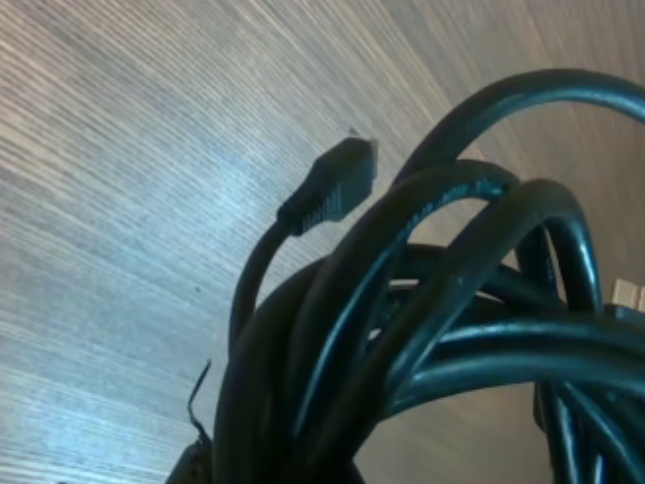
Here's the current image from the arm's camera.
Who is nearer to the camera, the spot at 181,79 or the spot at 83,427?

spot at 181,79

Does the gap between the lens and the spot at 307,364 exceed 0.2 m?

no

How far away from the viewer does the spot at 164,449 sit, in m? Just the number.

0.359

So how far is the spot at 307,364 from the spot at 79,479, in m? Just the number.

0.297

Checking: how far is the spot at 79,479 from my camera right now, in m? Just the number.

0.331

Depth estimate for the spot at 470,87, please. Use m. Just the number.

0.366

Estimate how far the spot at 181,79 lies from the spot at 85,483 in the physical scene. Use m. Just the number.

0.225

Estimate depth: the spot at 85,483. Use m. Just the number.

0.335

